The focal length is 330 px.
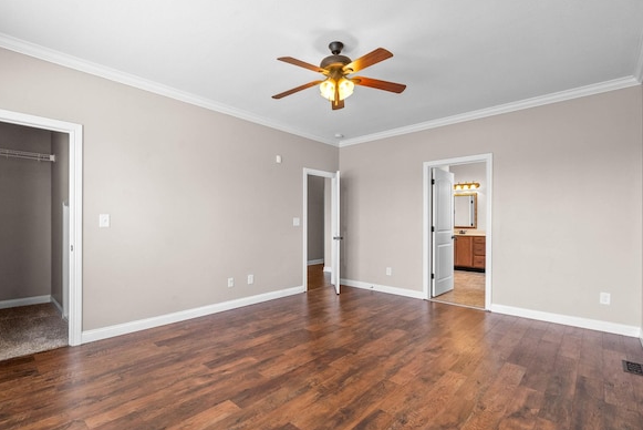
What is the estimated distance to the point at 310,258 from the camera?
29.1 ft

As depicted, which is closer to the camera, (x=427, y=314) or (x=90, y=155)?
(x=90, y=155)

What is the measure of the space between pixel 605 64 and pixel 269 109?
12.0 feet

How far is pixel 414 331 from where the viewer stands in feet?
11.6

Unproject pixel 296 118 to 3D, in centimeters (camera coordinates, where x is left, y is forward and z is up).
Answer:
(37, 479, 140)

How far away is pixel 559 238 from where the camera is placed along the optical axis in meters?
3.82

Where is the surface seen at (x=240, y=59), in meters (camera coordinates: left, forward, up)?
(0.75, 3.10, 1.45)

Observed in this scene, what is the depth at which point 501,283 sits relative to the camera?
4.23m

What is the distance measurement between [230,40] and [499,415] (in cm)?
338

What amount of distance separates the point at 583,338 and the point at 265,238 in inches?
155

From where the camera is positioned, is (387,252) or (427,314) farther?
(387,252)

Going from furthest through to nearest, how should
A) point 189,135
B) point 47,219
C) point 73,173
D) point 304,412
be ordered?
point 47,219 → point 189,135 → point 73,173 → point 304,412

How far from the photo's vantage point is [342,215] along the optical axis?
20.0 ft

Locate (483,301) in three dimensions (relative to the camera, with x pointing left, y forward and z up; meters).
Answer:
(-2.37, 4.76, -1.27)

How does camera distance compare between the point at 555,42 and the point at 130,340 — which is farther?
the point at 130,340

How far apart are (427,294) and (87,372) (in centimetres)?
420

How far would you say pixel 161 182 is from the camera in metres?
3.74

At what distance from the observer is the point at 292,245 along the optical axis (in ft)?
17.3

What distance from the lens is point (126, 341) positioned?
10.6 feet

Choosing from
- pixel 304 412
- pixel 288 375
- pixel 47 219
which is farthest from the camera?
pixel 47 219

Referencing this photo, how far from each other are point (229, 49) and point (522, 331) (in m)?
4.09

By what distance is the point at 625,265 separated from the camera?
3.42m

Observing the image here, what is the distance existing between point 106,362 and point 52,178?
11.3 feet
